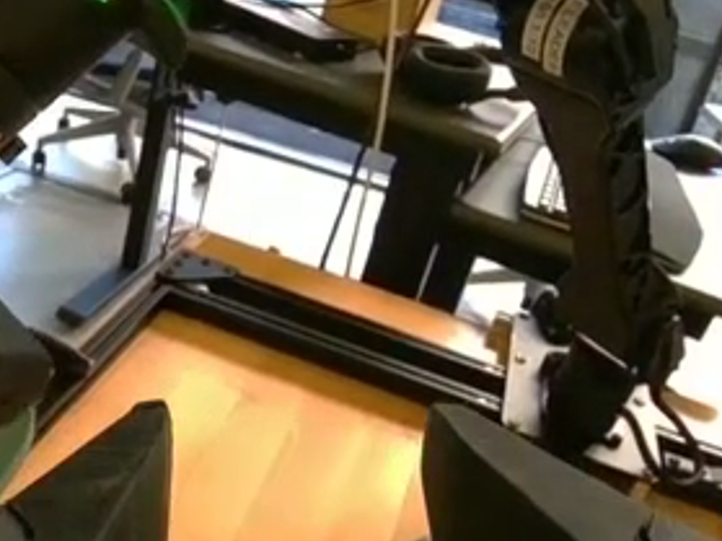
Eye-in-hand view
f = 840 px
Q: The spot at pixel (200, 257) is how far from the spot at pixel (63, 301)?
(1) 154.4 cm
(2) 388.1 cm
(3) 244.8 cm
A: 1
Q: Depth of the spot at pixel (63, 301) from the viewer?
(1) 219.1 cm
(2) 141.8 cm
A: 1
Q: Of the spot at pixel (200, 257) and the spot at pixel (254, 490), which is a longer way from the camera?
(1) the spot at pixel (254, 490)
(2) the spot at pixel (200, 257)
A: 2
